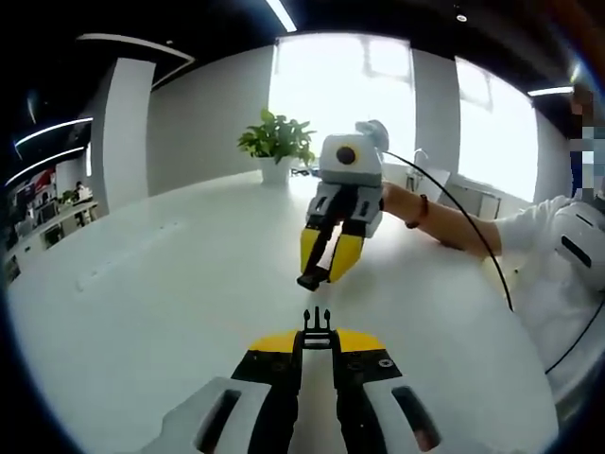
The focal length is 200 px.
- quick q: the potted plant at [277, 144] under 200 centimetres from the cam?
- Yes.
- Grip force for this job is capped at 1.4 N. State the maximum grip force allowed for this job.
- The maximum grip force allowed is 1.4 N.
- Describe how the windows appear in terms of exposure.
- The windows are overexposed and look almost pure white.
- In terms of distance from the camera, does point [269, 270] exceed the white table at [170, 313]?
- Yes.
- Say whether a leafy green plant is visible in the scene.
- Yes, a leafy green plant is visible.
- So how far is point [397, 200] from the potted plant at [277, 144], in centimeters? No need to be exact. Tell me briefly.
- Straight-line distance, point [397, 200] to the potted plant at [277, 144]: 68 centimetres.
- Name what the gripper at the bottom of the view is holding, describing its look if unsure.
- A small black pronged piece
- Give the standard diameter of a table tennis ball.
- 40 mm
